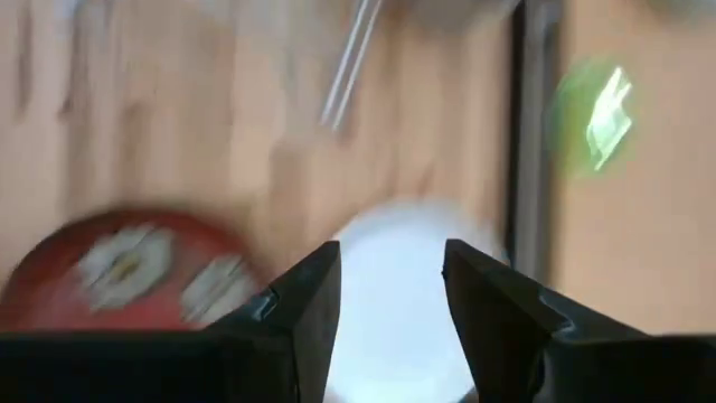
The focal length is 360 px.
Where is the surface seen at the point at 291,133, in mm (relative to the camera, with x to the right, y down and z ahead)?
(-65, -67, 358)

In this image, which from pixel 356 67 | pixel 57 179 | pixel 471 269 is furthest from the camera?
pixel 356 67

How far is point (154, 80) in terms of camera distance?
0.321 metres

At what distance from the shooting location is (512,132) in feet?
1.441

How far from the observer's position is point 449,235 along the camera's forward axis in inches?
16.22

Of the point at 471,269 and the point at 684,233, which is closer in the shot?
the point at 471,269

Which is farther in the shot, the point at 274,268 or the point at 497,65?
the point at 497,65

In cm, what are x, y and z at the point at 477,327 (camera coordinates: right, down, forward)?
(2.8, 2.9, 8.5)

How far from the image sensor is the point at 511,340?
0.069 m

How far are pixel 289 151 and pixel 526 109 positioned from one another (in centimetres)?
29.4

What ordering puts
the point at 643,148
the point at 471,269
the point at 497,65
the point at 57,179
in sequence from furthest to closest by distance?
the point at 643,148 > the point at 497,65 > the point at 57,179 > the point at 471,269

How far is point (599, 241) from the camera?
19.09 inches

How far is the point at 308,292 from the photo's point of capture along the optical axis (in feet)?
0.235

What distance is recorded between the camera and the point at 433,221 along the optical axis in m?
0.406

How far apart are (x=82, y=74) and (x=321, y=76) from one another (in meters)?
0.208

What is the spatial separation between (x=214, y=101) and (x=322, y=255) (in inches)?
11.54

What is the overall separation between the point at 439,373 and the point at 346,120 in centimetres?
29.9

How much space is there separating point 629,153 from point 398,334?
1.340 feet

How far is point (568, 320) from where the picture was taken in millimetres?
60

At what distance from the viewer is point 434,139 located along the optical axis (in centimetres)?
40.6

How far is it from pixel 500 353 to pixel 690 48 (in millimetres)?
705

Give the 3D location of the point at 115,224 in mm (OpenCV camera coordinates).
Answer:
(-208, 19, 309)

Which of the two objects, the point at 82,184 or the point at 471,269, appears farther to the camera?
the point at 82,184
